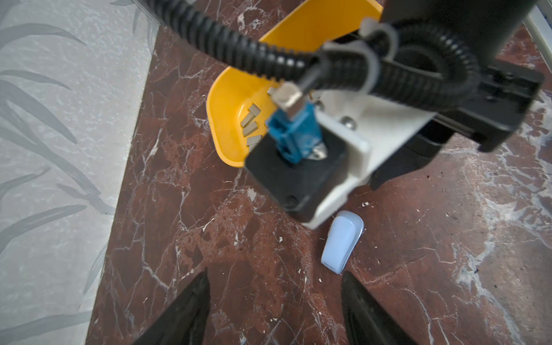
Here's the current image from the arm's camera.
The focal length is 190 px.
(1) Test item: indicate whether the yellow tray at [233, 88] is located left or right of the gripper.
Solution: left
(2) How far forward must the end effector still travel before its fingertips come level with the yellow tray in inches? Number only.
Solution: 11.6
(3) For the tool to point directly at the yellow tray, does it move up or down in the camera picture?
Solution: up
